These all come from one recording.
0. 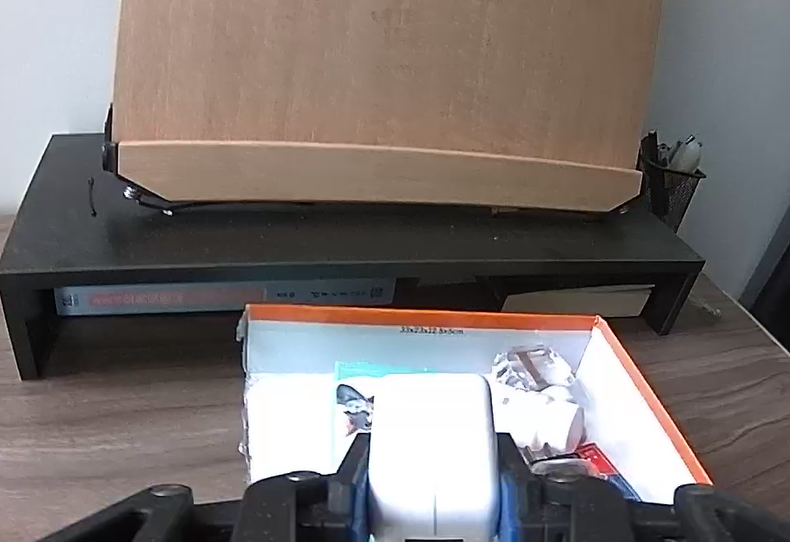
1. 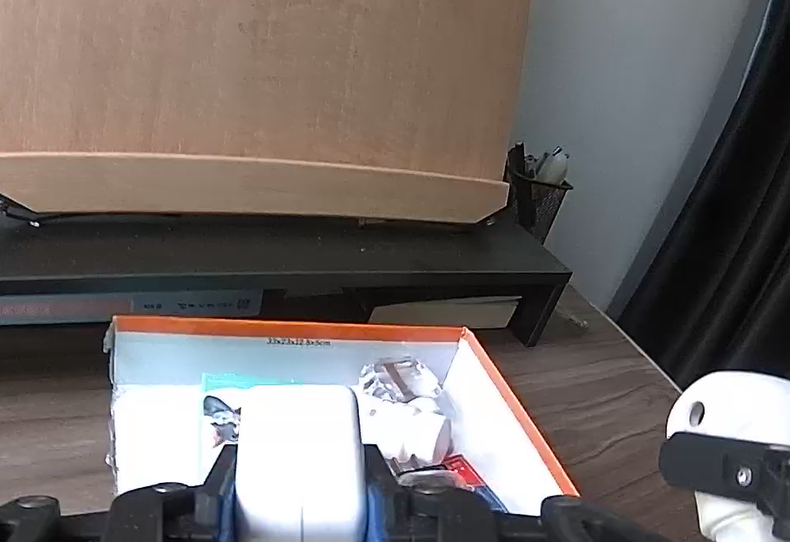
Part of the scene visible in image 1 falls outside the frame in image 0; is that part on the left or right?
right
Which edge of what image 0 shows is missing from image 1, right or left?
left
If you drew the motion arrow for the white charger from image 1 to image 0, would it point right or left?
right
